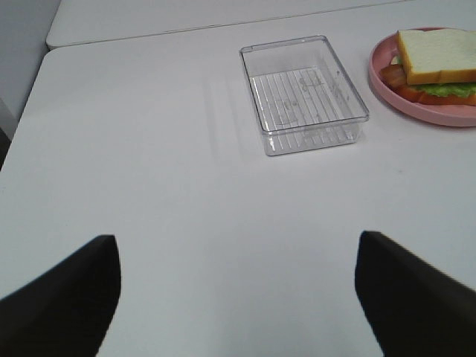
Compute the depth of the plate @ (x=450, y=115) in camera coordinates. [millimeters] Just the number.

463

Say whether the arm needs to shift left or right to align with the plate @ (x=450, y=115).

right

